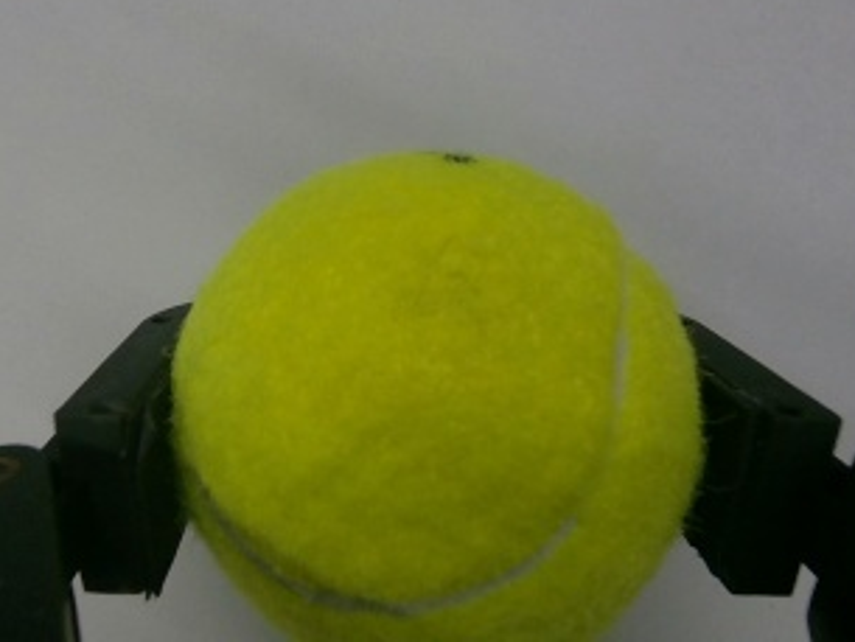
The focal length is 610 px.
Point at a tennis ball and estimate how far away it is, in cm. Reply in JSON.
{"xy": [441, 444], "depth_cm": 5.9}
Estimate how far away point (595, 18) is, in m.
0.15
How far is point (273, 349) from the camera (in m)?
0.06
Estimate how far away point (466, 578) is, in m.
0.06
